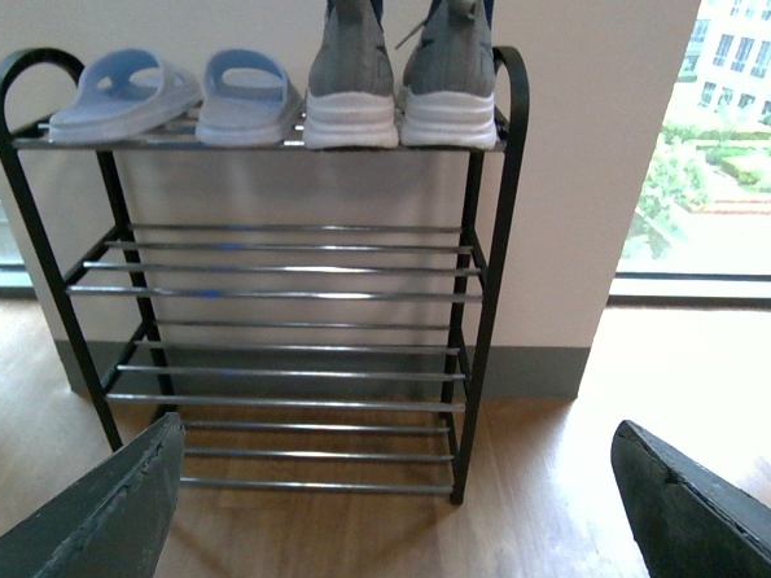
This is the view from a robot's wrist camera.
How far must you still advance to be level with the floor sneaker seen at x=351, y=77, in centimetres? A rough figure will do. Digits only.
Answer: 42
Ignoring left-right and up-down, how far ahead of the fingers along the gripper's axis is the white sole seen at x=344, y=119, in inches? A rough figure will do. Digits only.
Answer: 16
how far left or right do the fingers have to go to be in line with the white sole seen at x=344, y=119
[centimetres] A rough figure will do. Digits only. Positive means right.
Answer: -2
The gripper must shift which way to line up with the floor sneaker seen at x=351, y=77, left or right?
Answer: left
